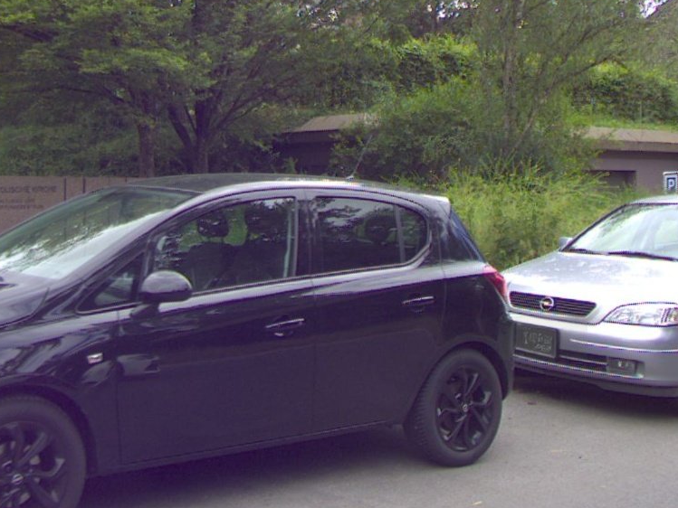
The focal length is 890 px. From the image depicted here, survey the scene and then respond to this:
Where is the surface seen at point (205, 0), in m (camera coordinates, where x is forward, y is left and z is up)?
(14.76, 2.27, 4.15)

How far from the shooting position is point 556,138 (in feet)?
73.3

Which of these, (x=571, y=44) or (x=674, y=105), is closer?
(x=571, y=44)

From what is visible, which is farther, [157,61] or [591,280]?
[157,61]

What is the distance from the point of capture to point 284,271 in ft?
14.1

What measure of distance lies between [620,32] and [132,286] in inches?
695

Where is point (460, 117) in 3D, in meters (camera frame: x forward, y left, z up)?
(20.86, -2.64, 2.99)

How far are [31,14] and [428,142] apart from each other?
926 cm

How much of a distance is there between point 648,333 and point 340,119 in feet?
55.3

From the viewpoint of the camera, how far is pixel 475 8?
66.2 ft

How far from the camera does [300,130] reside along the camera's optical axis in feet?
78.2

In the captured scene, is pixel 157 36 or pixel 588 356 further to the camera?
pixel 157 36

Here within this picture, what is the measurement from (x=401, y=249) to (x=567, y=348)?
2.05 m

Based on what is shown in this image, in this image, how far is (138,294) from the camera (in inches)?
144

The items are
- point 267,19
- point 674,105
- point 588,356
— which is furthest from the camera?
point 674,105

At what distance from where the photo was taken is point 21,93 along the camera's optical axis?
1401 cm

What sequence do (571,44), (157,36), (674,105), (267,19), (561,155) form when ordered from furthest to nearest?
1. (674,105)
2. (561,155)
3. (571,44)
4. (267,19)
5. (157,36)

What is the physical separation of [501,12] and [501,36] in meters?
0.54

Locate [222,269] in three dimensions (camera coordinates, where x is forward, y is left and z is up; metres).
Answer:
(4.70, 0.62, -0.08)

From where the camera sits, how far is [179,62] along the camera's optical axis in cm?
1289

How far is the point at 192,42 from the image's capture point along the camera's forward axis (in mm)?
13890

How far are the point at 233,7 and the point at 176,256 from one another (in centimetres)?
1097

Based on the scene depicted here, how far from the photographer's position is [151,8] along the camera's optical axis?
39.7ft
